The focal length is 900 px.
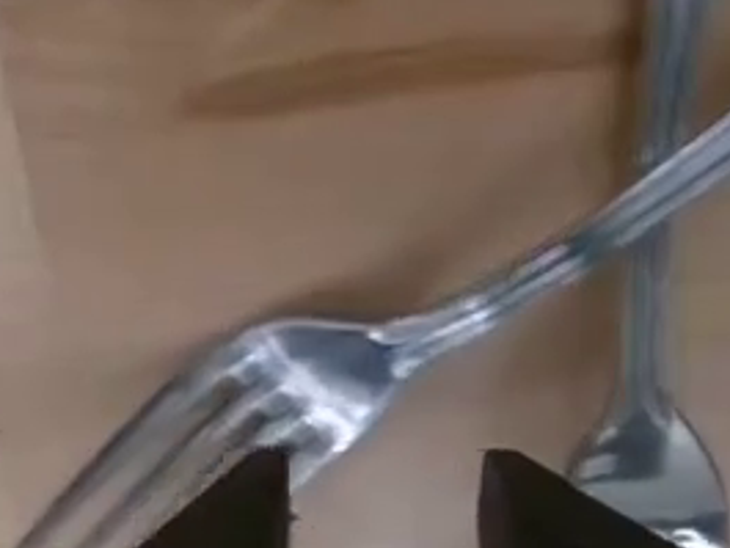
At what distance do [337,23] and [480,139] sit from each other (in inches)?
1.00

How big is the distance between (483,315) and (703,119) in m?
0.041

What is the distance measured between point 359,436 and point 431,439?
0.013 meters

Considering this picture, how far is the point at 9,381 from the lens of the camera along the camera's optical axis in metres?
0.146

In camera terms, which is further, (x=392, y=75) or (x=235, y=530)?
(x=392, y=75)

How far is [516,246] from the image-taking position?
0.135m

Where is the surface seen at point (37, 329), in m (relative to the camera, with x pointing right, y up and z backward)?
(-0.053, -0.009, -0.142)

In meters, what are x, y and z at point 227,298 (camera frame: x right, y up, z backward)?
(-0.022, -0.004, -0.139)

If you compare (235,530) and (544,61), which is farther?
(544,61)

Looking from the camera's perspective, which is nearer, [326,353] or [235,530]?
[235,530]

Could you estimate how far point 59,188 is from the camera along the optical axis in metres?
0.131

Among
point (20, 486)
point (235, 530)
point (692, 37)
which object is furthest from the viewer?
point (20, 486)

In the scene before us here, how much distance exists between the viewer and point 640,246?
13.4cm

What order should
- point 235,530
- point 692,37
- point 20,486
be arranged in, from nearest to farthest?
point 235,530, point 692,37, point 20,486

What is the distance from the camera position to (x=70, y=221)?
0.134m

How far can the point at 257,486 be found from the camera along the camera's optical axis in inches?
3.40

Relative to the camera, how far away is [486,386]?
0.145m

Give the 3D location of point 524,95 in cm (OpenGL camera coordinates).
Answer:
(2.2, 2.4, -12.5)

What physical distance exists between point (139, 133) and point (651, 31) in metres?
0.071

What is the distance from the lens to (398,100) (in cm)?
12.5

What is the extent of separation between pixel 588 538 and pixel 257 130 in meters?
0.074

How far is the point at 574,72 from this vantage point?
4.87 inches
